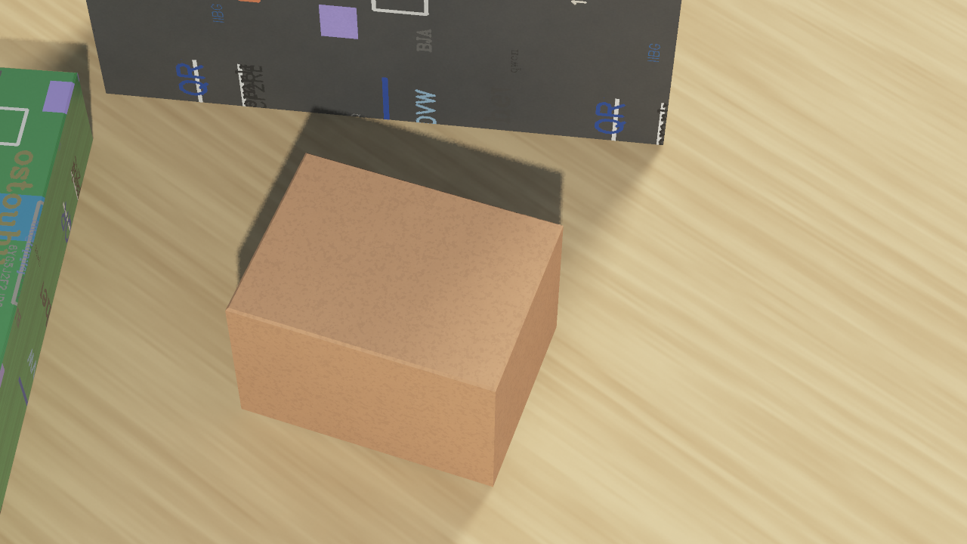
### Give me the depth of the box seen at column 396, row 317.
(A) 1557mm
(B) 989mm
(C) 628mm
C

### Quick one: depth of point column 542, row 100?
(A) 729mm
(B) 1388mm
(C) 2642mm
A

### How far off is point column 679, row 106 from whoever took this picture?
(A) 753mm
(B) 1562mm
A

### what depth is point column 3, row 306 at
(A) 654mm
(B) 942mm
A

